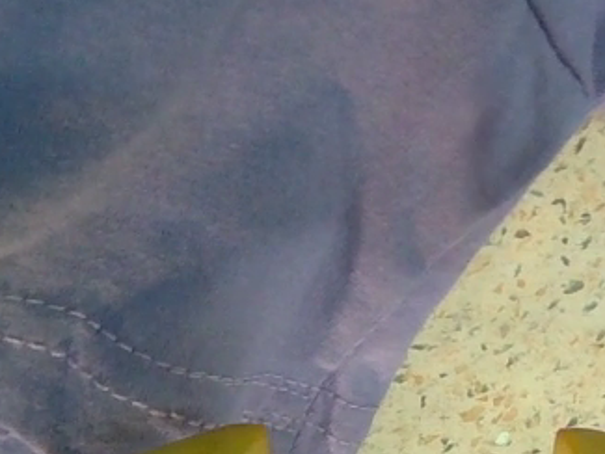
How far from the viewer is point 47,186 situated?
9.5 cm

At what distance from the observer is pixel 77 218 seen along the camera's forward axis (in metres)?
0.099

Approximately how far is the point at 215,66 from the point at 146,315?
0.038m

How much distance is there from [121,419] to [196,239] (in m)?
0.032

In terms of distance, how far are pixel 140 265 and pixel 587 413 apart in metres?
0.109

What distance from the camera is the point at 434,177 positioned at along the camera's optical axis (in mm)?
114

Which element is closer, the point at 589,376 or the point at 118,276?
the point at 118,276

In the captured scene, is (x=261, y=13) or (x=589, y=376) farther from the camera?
(x=589, y=376)

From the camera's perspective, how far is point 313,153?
105mm

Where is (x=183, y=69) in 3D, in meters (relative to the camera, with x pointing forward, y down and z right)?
(0.093, -0.020, -0.015)

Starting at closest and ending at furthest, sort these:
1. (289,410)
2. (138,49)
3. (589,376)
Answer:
1. (138,49)
2. (289,410)
3. (589,376)

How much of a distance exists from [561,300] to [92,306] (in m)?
0.086

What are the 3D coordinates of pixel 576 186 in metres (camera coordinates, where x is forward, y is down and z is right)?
(0.125, -0.007, 0.049)

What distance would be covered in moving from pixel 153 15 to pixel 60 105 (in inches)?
0.61

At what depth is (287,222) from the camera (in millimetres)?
109

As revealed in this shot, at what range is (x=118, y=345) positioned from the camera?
0.110 m

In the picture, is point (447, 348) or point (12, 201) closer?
point (12, 201)

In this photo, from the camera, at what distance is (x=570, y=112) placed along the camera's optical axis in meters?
0.114

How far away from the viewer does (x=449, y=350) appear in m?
0.134

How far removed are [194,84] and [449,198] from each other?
4.6 centimetres

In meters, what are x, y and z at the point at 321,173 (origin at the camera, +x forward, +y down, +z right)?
(0.107, -0.008, 0.003)

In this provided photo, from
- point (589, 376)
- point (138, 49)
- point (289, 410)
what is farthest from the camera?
point (589, 376)

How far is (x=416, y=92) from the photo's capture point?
0.105 metres
